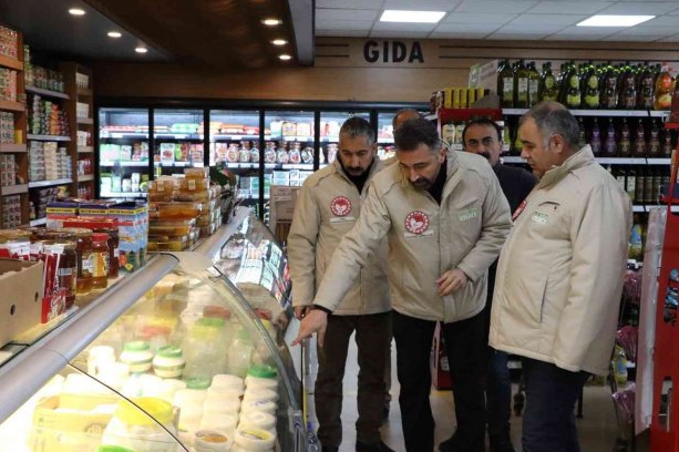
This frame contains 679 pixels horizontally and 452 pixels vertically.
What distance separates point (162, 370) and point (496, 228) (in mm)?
1564

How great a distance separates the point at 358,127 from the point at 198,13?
304 cm

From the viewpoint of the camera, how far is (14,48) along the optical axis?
6.87m

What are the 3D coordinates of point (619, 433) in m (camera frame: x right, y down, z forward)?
(1.52, 1.13, 4.03)

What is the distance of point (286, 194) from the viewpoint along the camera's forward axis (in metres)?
6.27

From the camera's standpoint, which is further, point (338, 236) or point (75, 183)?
point (75, 183)

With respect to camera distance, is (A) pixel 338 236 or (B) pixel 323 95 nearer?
(A) pixel 338 236

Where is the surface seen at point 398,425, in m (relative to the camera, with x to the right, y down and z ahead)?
(0.35, 1.19, 4.41)

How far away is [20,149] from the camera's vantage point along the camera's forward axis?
7088 mm

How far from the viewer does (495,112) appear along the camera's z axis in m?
5.10

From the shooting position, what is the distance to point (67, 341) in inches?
57.3

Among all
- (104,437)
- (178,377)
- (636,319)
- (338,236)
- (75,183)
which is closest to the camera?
(104,437)

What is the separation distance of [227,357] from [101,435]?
0.91 meters

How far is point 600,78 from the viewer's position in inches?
215

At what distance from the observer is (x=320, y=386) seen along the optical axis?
3.73 meters

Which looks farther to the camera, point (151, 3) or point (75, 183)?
point (75, 183)

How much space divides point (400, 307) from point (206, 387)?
1034 millimetres

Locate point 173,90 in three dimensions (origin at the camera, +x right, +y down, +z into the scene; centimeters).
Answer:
(-213, -174, 954)

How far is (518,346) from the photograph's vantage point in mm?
2806

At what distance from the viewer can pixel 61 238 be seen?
2001 millimetres

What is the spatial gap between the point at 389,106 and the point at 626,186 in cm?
441

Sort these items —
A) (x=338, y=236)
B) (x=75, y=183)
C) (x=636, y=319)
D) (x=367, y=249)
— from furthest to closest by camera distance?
1. (x=75, y=183)
2. (x=636, y=319)
3. (x=338, y=236)
4. (x=367, y=249)

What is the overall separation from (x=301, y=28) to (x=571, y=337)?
4781 mm
